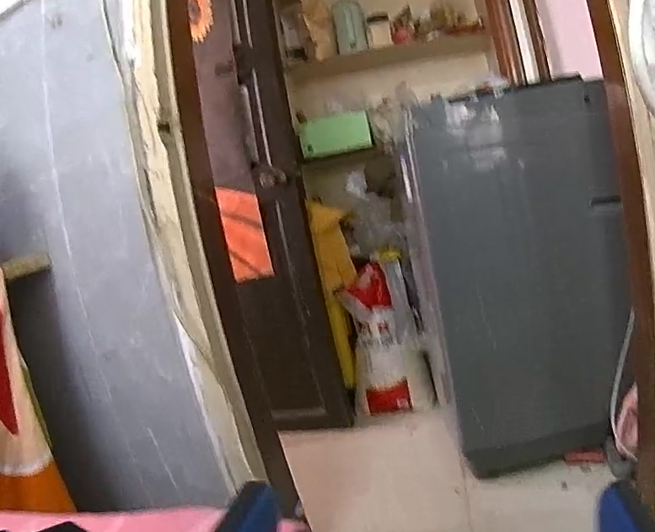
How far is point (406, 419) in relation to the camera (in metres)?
1.537

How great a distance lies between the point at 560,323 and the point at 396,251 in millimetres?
754

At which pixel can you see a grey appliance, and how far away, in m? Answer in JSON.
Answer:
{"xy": [525, 261], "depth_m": 1.010}

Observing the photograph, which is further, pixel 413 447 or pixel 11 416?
pixel 413 447

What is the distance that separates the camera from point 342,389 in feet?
5.261

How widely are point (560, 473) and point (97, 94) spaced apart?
3.940ft

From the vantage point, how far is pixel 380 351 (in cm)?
160.9

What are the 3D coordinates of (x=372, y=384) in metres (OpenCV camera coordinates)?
(0.141, 0.380, 1.628)

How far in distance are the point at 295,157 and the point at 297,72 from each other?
0.557 m

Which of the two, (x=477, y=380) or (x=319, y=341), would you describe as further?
(x=319, y=341)

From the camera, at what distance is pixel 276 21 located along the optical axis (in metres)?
1.531

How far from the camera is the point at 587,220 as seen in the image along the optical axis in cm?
98.4

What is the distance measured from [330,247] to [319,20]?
3.106 ft

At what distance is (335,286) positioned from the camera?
1656 millimetres

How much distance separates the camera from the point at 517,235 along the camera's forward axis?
100.6cm

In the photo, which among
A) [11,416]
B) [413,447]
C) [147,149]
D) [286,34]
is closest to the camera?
[11,416]

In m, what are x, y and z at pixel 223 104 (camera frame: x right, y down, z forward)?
(-0.332, -0.504, 1.537)

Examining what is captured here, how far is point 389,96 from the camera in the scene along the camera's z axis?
6.328 ft
